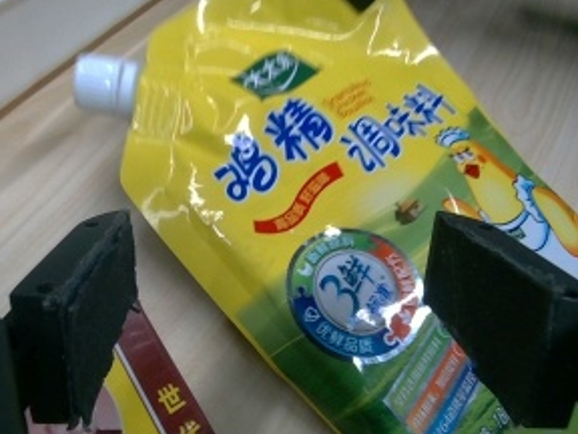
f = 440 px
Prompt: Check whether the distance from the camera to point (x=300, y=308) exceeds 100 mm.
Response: yes

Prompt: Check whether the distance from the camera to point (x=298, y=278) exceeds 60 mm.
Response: yes

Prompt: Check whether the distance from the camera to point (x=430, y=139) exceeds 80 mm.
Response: yes

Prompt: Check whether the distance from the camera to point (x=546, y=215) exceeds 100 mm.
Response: yes

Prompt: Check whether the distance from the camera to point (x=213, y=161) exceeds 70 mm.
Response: yes

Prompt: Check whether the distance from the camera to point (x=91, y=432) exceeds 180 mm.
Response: no

